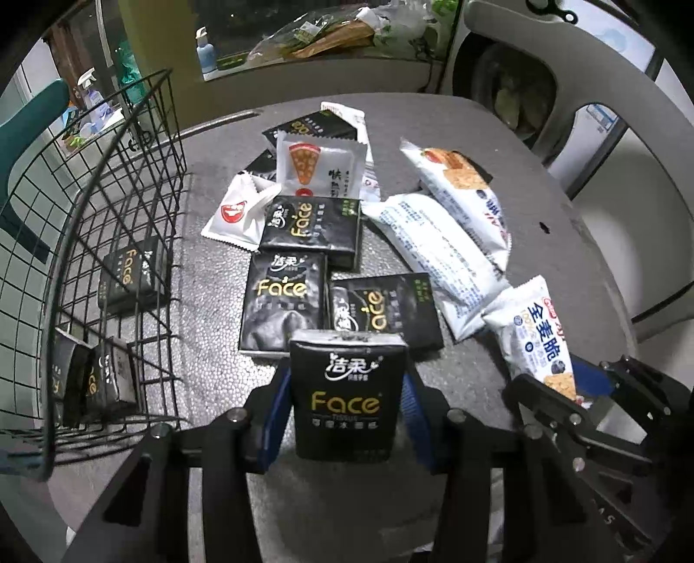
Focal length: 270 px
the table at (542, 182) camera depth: 23.8 centimetres
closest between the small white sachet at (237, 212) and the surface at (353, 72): the small white sachet at (237, 212)
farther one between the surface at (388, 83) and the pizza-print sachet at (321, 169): the surface at (388, 83)
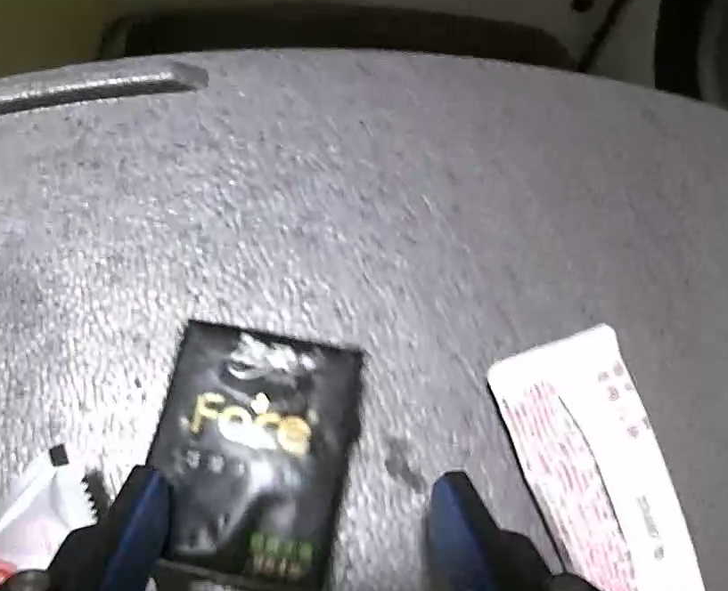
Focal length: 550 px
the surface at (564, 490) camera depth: 15.4 centimetres
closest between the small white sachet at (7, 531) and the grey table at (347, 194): the small white sachet
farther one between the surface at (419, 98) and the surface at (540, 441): the surface at (419, 98)
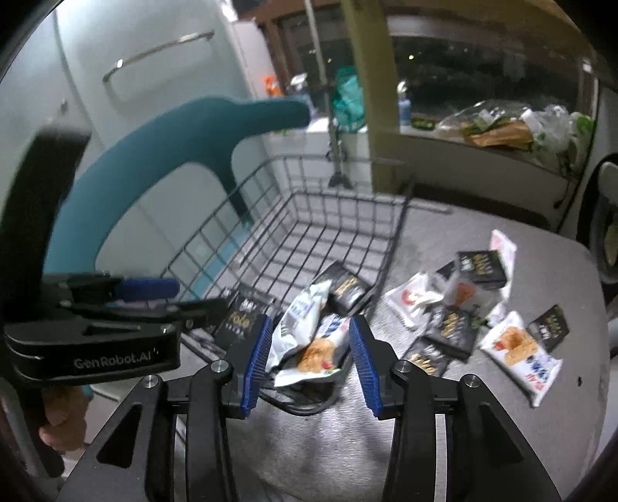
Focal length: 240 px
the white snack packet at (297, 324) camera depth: 20.6 centimetres
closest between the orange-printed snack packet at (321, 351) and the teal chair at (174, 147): the orange-printed snack packet
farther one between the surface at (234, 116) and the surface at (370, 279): the surface at (234, 116)
